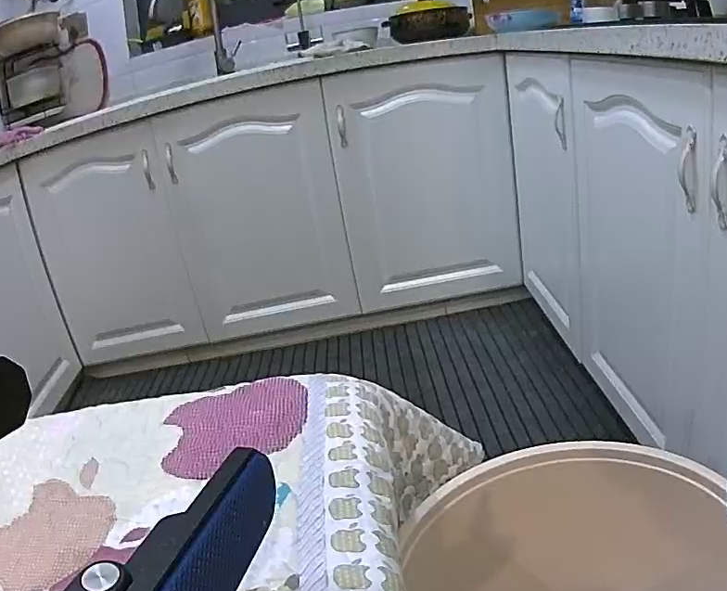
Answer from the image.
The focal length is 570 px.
Nearer to camera: the point at (396, 110), or the point at (628, 148)? Answer in a sentence. -> The point at (628, 148) is closer.
Need depth of the point at (304, 302) from the camera. A rough figure will do. Answer in a sentence. -> The point at (304, 302) sits about 63 inches away.
checking depth order, the point at (654, 417) or the point at (689, 175) nearer the camera? Answer in a sentence. -> The point at (689, 175) is the nearer one.
Which of the point at (367, 576) and the point at (532, 295) is at the front, depth-wise? Answer in a sentence. -> The point at (367, 576) is closer to the camera.
